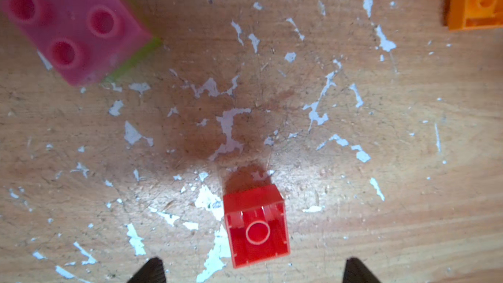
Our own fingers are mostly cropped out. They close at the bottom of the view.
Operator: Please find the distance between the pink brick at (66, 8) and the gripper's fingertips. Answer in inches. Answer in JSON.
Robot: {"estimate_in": 4.3}
